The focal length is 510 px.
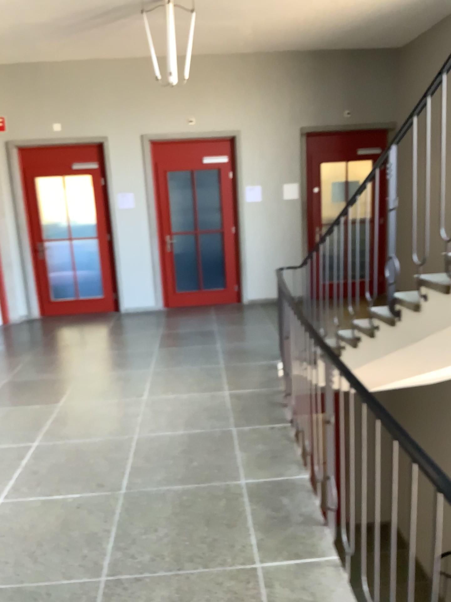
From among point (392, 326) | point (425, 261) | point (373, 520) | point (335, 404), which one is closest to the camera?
point (373, 520)

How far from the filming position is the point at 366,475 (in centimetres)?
183

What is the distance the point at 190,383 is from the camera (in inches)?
174

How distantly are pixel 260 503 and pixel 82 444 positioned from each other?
4.50 ft

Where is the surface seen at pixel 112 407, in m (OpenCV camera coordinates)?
(-0.88, 0.89, 4.01)

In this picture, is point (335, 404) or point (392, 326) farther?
point (392, 326)

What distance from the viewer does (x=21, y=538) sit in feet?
8.23

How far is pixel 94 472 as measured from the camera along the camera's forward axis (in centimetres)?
307

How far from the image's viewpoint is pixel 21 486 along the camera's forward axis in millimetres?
2961

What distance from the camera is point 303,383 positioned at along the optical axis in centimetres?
294

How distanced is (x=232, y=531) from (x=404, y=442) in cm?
140

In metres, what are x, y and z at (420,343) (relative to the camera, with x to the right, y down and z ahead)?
(1.18, 0.29, 3.05)

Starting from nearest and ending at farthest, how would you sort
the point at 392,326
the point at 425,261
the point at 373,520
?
the point at 373,520
the point at 425,261
the point at 392,326

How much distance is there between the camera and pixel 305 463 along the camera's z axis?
9.79ft

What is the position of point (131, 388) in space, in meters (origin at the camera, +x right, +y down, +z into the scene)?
(-0.80, 0.81, 4.38)

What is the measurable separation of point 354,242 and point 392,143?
79cm

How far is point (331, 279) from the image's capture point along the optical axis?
4051 mm

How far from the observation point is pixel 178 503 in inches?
107

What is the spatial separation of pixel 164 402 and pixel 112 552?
1700 millimetres

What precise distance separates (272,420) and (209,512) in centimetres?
112

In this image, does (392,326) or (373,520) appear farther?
(392,326)

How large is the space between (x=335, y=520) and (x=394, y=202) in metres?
1.81
